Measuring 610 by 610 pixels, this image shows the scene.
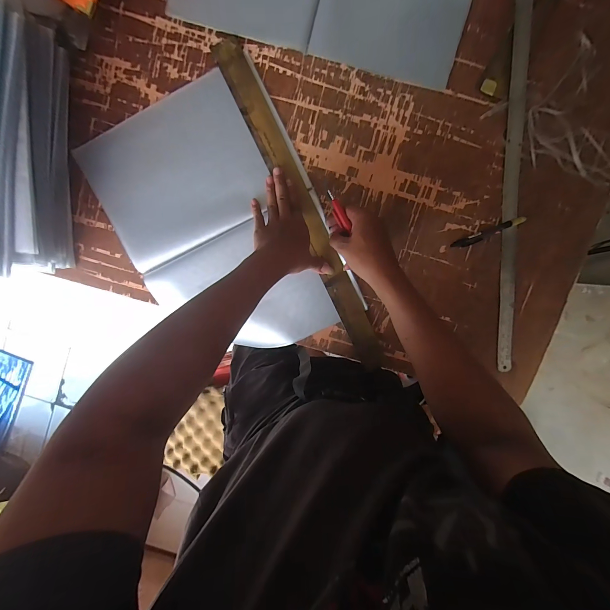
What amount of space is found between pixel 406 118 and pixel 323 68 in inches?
6.22

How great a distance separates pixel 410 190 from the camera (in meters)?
0.51

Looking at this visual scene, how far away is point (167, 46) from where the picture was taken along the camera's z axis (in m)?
0.48

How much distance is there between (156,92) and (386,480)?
2.085 feet

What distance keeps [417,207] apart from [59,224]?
1.960ft

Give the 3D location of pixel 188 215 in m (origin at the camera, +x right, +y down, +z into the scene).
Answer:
(-0.201, -0.155, 0.512)

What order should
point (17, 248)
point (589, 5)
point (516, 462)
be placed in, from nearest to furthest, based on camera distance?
point (516, 462)
point (17, 248)
point (589, 5)

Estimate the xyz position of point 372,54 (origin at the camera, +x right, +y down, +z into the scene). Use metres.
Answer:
(0.112, -0.414, 0.490)

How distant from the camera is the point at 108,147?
1.631 ft

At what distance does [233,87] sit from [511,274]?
1.869 ft

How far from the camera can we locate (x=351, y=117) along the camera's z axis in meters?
0.49

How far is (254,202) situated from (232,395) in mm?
357

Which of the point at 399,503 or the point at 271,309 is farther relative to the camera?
the point at 271,309

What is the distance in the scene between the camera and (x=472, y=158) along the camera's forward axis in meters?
0.50

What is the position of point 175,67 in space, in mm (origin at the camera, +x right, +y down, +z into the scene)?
(-213, -389, 486)

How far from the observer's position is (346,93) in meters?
0.49

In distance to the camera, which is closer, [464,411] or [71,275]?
[464,411]

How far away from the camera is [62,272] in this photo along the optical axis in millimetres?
517

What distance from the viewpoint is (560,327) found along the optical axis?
0.76 meters

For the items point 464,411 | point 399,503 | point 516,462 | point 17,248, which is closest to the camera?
point 399,503

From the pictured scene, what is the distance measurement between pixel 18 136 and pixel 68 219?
0.14 m

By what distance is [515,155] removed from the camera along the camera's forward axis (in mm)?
496

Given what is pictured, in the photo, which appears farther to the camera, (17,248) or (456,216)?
(456,216)
